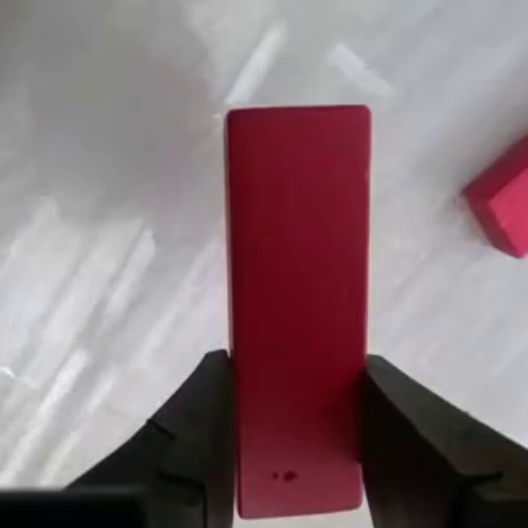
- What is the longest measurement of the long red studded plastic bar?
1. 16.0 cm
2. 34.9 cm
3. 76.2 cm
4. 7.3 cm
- 4
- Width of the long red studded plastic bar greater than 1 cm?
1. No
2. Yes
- 2
